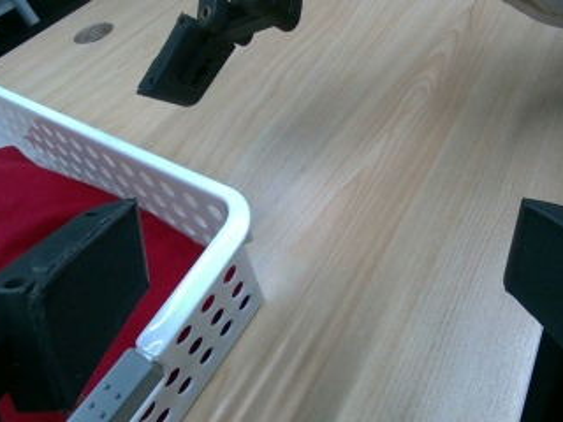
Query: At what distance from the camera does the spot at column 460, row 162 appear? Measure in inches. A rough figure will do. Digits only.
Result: 10
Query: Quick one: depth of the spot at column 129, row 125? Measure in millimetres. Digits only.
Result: 336
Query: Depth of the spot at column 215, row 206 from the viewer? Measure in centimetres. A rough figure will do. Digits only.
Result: 16
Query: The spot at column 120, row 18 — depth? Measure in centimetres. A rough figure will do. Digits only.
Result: 48
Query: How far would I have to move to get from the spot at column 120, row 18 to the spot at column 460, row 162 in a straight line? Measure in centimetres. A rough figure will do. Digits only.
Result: 45
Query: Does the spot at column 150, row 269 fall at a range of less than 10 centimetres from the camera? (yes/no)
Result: No.
